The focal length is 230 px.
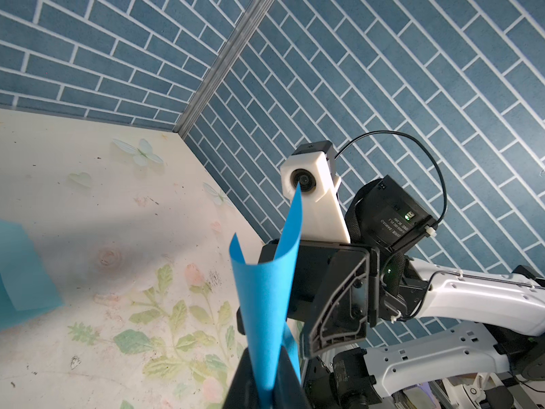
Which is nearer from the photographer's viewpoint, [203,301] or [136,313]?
[136,313]

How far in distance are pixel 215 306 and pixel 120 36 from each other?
0.53m

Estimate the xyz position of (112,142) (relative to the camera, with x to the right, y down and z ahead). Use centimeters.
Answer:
(-35.9, -12.8, 50.9)

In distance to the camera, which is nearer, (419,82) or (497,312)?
(497,312)

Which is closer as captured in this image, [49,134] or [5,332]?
[5,332]

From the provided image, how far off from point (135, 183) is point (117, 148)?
95 millimetres

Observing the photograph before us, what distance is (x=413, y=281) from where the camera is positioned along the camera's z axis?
0.27m

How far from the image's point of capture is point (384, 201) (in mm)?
237

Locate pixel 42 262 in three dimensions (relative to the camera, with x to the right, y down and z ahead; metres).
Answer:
(-0.298, 0.070, 0.281)

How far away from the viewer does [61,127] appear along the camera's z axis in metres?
0.43

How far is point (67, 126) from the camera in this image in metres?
0.45

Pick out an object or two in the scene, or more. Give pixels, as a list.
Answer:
- paper (263, 293)

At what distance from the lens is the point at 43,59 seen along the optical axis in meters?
0.40

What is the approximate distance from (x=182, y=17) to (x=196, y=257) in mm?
498

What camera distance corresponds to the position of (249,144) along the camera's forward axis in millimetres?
728

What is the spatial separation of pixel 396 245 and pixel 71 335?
383mm

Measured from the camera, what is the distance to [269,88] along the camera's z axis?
0.68m

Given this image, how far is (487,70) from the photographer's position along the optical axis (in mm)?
527
